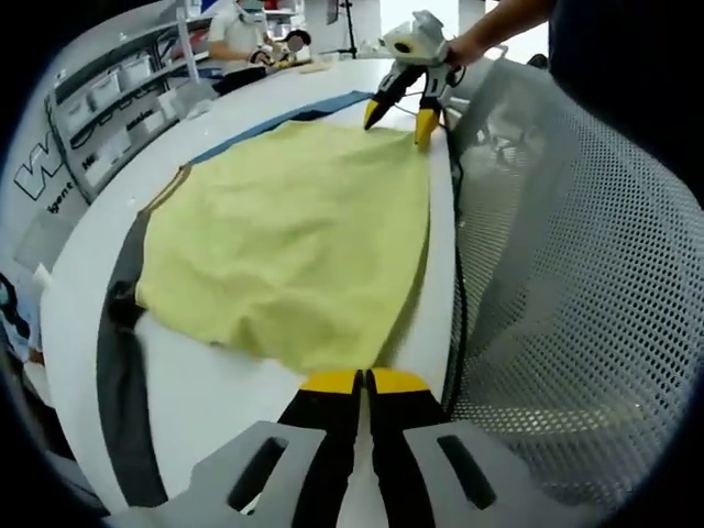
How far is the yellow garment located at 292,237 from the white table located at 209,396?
143 mm.
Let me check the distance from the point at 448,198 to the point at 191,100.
2416 mm.
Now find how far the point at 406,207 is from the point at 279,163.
178 mm.
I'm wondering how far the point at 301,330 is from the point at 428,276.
97 mm.
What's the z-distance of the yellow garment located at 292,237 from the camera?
191 mm.
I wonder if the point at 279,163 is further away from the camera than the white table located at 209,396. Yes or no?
Yes.
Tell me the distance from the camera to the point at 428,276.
167 mm.
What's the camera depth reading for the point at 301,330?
142 mm.
